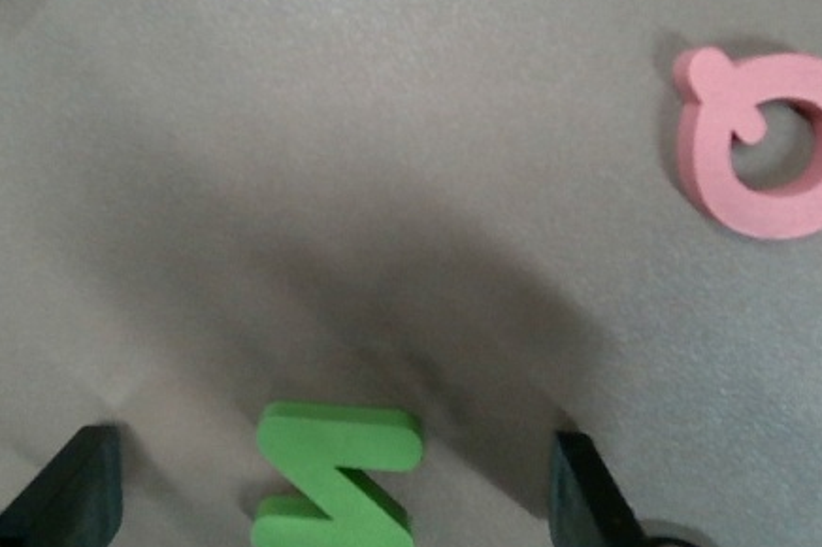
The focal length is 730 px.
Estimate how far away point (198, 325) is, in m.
0.144
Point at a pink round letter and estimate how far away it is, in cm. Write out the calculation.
Pixel: (723, 89)
Edges: (775, 55), (775, 238)
Apparent size = 238 - 55 = 183 px
True size ≈ 3.2 cm
Depth = focal length · true size / apparent size = 730 · 3.2 / 183 = 12.8 cm
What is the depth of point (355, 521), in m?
0.141
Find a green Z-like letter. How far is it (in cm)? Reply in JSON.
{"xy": [345, 521], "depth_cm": 14.1}
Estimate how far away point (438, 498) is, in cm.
14.7
